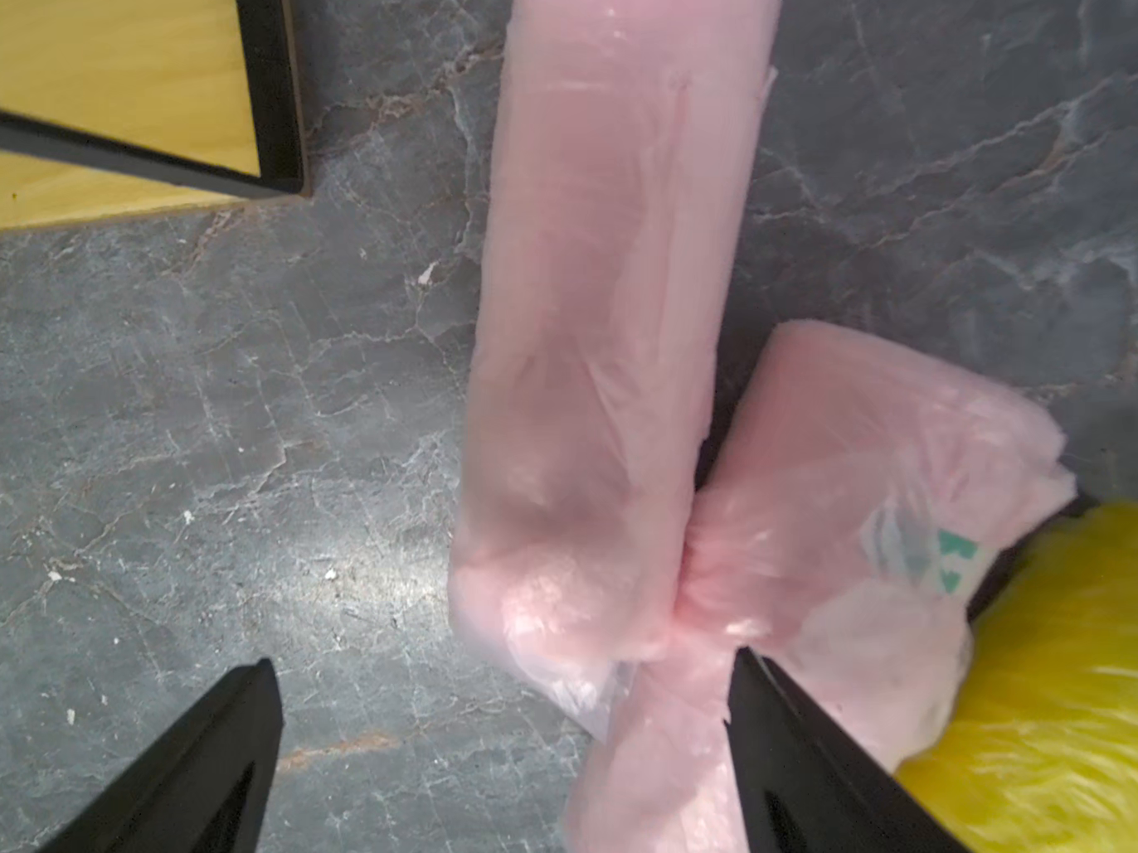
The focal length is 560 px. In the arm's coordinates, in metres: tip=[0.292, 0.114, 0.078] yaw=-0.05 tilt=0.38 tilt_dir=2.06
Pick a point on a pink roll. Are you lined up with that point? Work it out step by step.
Pink roll: at (643, 23)
Going straight down, the gripper lands at: (522, 628)
Offset right in the image ~ 0.019 m
Offset up in the image ~ 0.111 m
Image right, in the arm's axes = (cos(yaw), sin(yaw)) = (cos(-0.05), sin(-0.05)) = (0.999, -0.050)
Image up, in the arm's axes = (-sin(yaw), cos(yaw)) = (0.050, 0.999)
Move = offset right * image right + offset up * image up = 0.019 * (0.999, -0.050) + 0.111 * (0.050, 0.999) = (0.025, 0.110) m
New position = tip + move = (0.292, 0.114) + (0.025, 0.110) = (0.317, 0.224) m
Length of the move = sqrt(0.025**2 + 0.110**2) = 0.113 m
Lined up (within 0.02 m)? 0.113 >= 0.02, so no
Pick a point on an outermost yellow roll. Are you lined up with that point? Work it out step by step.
Outermost yellow roll: at (1113, 769)
Going straight down, the gripper lands at: (522, 628)
Offset right in the image ~ 0.109 m
Offset up in the image ~ -0.013 m
Image right, in the arm's axes = (cos(yaw), sin(yaw)) = (cos(-0.05), sin(-0.05)) = (0.999, -0.050)
Image up, in the arm's axes = (-sin(yaw), cos(yaw)) = (0.050, 0.999)
Move = offset right * image right + offset up * image up = 0.109 * (0.999, -0.050) + (-0.013) * (0.050, 0.999) = (0.108, -0.018) m
New position = tip + move = (0.292, 0.114) + (0.108, -0.018) = (0.400, 0.096) m
Length of the move = sqrt(0.108**2 + (-0.018)**2) = 0.109 m
Lined up (within 0.02 m)? 0.109 >= 0.02, so no
